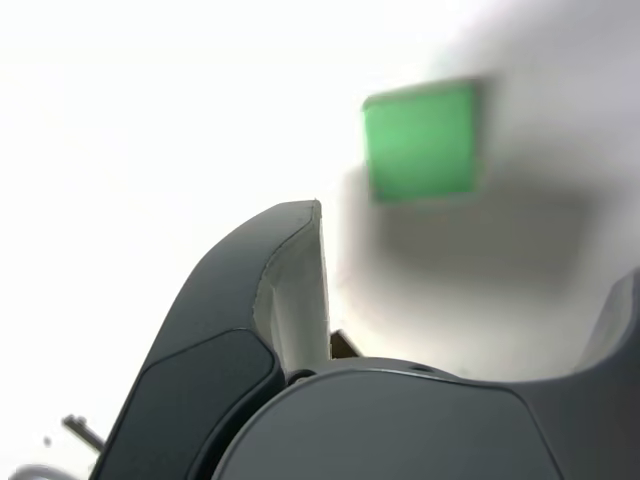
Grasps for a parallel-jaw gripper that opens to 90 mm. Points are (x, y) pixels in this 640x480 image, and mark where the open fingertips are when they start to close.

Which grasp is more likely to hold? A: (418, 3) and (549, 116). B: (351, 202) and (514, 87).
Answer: B

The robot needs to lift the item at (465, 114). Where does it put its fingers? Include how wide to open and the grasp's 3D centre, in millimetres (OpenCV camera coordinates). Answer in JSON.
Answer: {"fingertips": [[344, 149], [494, 127]], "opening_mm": 67, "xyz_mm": [45, -47, 178]}

